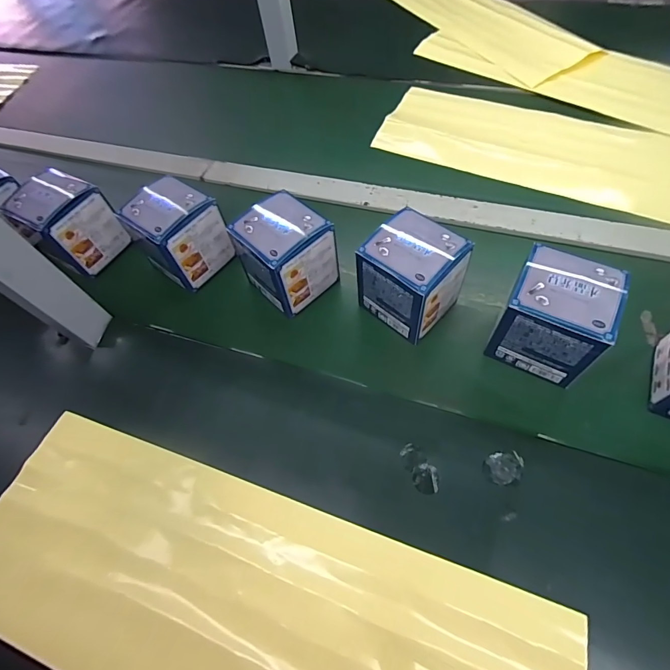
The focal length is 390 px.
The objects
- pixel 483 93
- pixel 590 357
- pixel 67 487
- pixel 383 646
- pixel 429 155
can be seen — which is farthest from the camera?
pixel 483 93

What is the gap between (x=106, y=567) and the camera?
1.165 ft

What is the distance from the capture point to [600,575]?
1.013ft

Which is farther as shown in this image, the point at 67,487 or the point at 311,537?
the point at 67,487

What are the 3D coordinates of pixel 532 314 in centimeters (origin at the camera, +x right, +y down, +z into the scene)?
(16.6, -1.8, 32.8)

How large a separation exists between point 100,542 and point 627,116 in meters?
0.85

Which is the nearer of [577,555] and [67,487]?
[577,555]

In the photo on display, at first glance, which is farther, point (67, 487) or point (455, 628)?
point (67, 487)

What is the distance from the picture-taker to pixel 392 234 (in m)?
0.37

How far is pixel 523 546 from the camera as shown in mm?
322

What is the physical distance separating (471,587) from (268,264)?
1.040 feet

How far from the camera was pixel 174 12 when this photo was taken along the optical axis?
1062 millimetres

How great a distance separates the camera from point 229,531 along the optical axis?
0.35 metres

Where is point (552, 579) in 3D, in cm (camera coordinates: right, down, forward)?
(16.5, 18.4, 30.9)

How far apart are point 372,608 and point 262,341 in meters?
0.27

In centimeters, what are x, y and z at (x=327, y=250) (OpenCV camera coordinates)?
(-0.7, -9.1, 41.1)

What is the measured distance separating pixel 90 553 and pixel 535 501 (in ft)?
1.26

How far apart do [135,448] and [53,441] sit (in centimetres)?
8.1

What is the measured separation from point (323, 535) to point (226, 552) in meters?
0.08

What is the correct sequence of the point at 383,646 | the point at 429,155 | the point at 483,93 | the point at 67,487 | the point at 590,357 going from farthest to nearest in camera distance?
1. the point at 483,93
2. the point at 429,155
3. the point at 67,487
4. the point at 590,357
5. the point at 383,646

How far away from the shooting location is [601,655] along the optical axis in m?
0.29

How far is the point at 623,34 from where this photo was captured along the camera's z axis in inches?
27.08

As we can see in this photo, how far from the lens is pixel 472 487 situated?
13.60 inches
